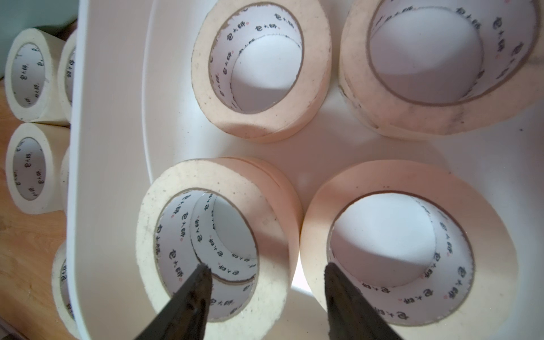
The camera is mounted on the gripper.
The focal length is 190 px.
distant one of pixel (421,179), pixel (178,301):
Pixel (421,179)
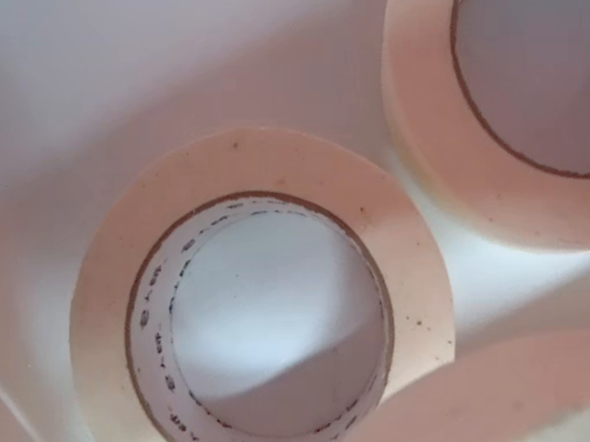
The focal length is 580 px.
distant one of pixel (307,383), pixel (156,167):
Pixel (307,383)
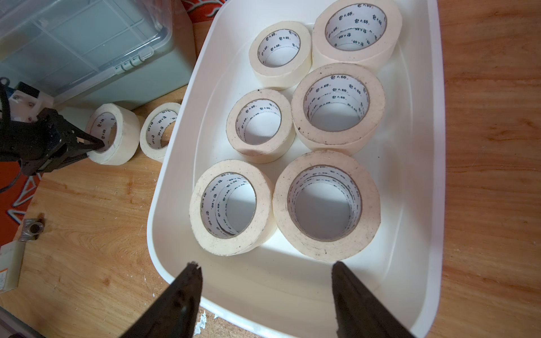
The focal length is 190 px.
distant one of pixel (59,281), pixel (447,284):
Pixel (59,281)
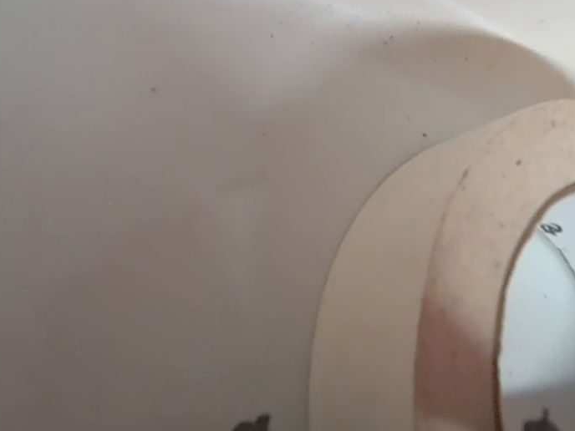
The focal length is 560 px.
distant one of pixel (39,324), pixel (512,49):
Pixel (512,49)
